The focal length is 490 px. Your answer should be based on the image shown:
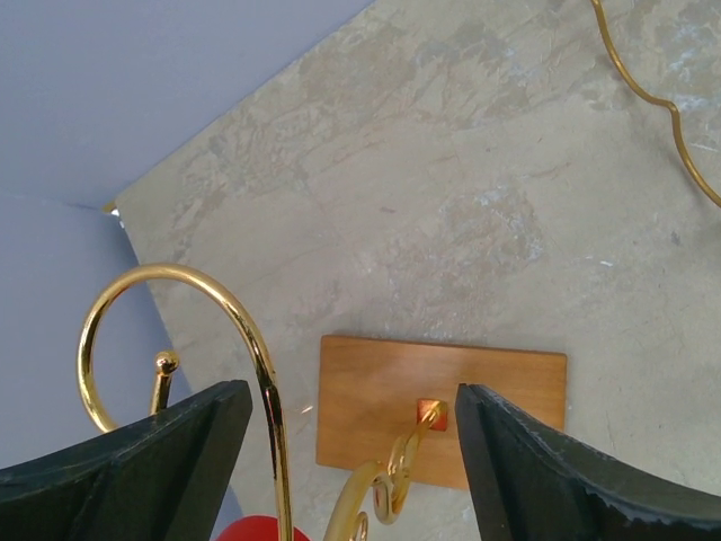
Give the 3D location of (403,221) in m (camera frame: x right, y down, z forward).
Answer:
(0.039, -0.044, 0.442)

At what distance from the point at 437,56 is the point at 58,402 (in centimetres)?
45.0

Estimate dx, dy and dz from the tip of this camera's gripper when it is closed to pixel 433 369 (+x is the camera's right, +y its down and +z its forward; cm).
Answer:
(6.9, 5.8, 26.3)

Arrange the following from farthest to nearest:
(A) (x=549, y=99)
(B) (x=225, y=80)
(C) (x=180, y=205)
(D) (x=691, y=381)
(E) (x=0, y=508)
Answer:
(C) (x=180, y=205) > (B) (x=225, y=80) > (A) (x=549, y=99) > (D) (x=691, y=381) > (E) (x=0, y=508)

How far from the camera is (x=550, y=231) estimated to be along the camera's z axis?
402 mm

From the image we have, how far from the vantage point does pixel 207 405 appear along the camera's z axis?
0.119 metres

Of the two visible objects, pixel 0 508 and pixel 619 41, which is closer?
pixel 0 508

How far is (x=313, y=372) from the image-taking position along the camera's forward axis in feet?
1.530

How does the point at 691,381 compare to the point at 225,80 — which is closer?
the point at 691,381

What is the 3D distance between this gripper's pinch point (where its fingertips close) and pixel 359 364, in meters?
0.290

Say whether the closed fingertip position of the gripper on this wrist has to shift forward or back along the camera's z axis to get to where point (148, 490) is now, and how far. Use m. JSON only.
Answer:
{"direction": "back", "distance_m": 0.048}

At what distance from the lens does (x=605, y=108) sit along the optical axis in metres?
0.390

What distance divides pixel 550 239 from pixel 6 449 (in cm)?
39.4

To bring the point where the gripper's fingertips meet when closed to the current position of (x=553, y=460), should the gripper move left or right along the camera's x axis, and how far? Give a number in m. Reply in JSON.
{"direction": "right", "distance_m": 0.043}

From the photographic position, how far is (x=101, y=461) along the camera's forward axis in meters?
0.086

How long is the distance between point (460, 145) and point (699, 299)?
0.225 meters

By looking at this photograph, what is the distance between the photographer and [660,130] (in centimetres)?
37.7

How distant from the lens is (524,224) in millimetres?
409

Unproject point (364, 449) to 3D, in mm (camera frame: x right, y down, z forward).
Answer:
(3, 159, 430)

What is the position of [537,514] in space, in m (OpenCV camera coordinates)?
(0.034, 0.047, 0.093)

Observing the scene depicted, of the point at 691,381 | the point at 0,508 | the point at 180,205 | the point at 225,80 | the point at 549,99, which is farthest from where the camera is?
the point at 180,205

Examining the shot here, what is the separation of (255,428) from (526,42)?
0.438 m

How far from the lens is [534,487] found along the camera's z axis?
0.309 feet

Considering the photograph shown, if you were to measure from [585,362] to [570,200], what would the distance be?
0.133 meters

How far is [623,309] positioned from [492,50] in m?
0.245

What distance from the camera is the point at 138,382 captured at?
0.487m
